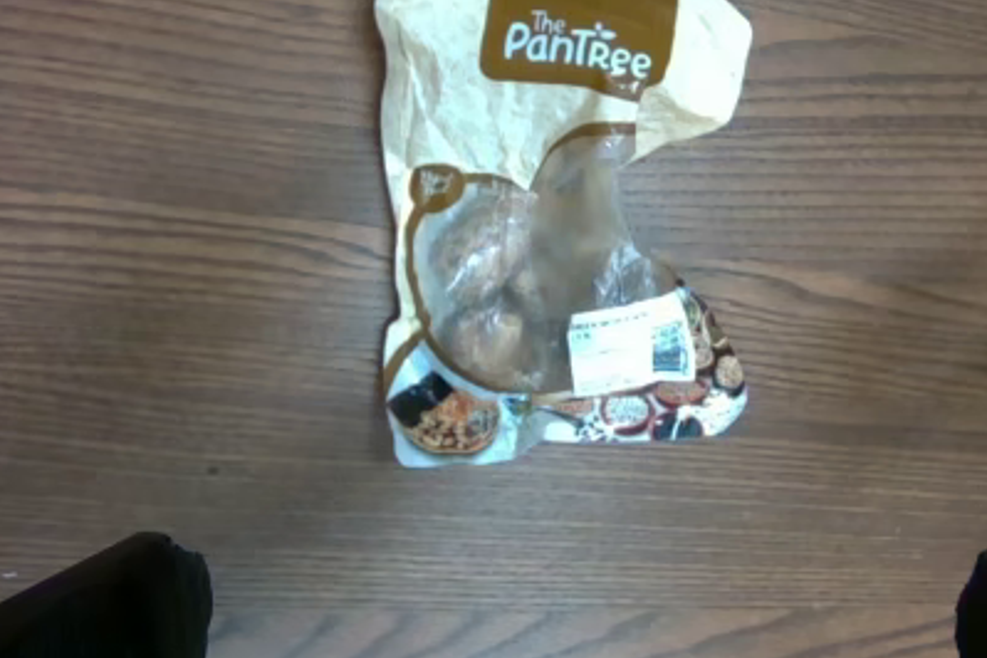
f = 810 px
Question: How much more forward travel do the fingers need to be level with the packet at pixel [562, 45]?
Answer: 23.0cm.

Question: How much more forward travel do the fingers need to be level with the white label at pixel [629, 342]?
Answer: 19.7cm.

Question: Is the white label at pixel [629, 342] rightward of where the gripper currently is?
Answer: Yep.

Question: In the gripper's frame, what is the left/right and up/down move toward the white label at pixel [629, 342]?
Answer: Right 2.1cm, down 7.8cm.

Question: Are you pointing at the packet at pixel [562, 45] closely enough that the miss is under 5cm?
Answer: Yep.

